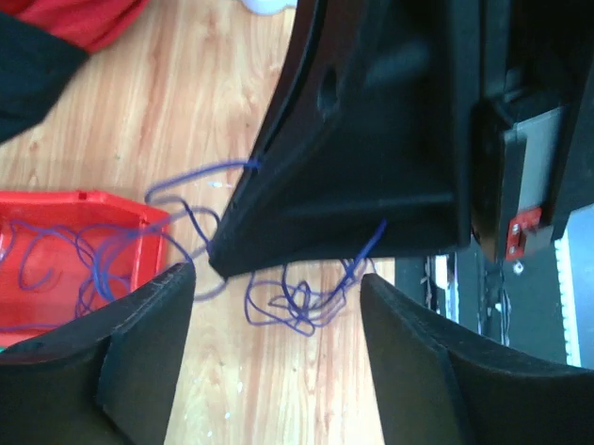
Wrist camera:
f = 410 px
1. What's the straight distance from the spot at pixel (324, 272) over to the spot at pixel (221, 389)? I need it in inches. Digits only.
5.5
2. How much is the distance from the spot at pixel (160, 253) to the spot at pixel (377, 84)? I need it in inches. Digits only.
12.0
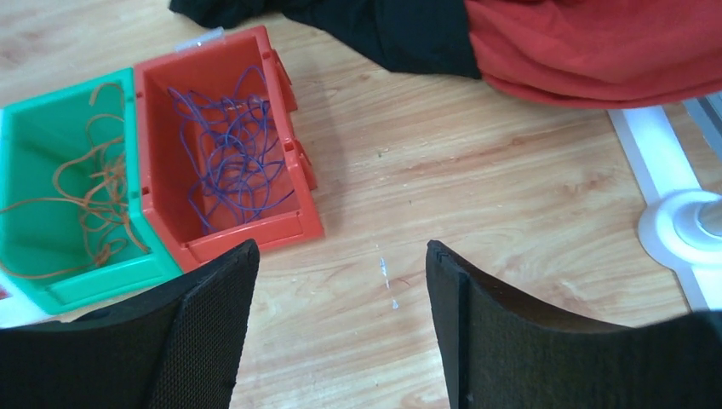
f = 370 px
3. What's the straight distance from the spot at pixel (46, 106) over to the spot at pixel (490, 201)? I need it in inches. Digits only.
15.5
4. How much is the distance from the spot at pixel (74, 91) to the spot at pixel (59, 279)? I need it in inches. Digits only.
6.3
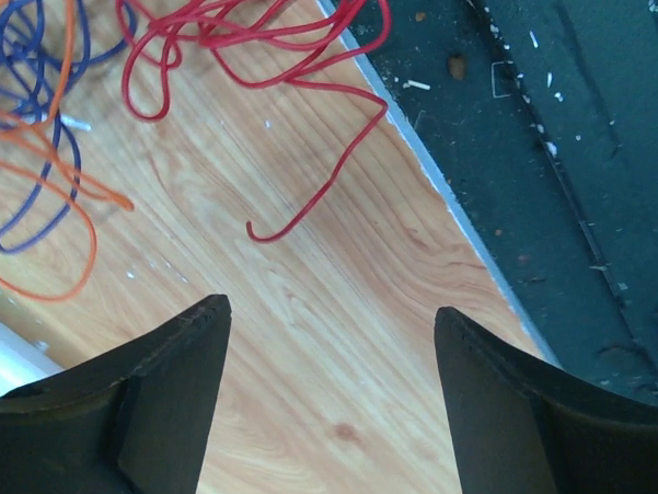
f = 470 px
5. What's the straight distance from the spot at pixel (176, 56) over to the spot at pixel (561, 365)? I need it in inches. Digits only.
8.8
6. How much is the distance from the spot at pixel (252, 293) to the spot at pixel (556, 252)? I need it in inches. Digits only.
5.3
